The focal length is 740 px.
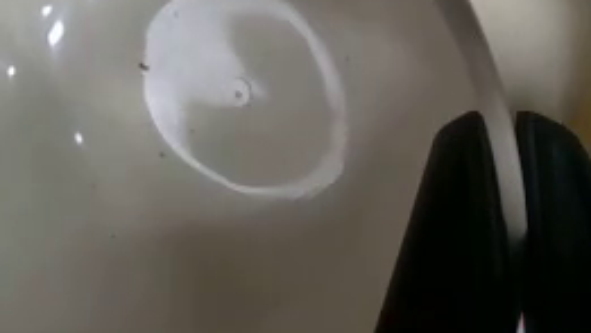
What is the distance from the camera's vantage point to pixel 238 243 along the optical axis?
0.178 metres

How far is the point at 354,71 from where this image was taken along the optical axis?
157mm

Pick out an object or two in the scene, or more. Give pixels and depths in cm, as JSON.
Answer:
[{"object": "bowl", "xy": [136, 112], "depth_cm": 18.4}]

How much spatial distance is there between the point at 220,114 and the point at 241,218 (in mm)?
25

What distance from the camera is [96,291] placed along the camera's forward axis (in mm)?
179

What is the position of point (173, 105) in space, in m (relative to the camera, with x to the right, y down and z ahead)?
(-0.027, -0.014, 0.181)

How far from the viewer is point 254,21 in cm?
16.8

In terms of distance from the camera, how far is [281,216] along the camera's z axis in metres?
0.174

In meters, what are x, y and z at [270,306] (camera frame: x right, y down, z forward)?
(-0.005, 0.031, 0.171)

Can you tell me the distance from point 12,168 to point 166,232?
3.7cm

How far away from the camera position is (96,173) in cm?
18.5

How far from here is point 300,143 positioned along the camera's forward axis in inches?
6.72

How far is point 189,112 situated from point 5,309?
0.058m

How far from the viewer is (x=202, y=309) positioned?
0.176 m

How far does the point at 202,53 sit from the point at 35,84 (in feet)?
0.127
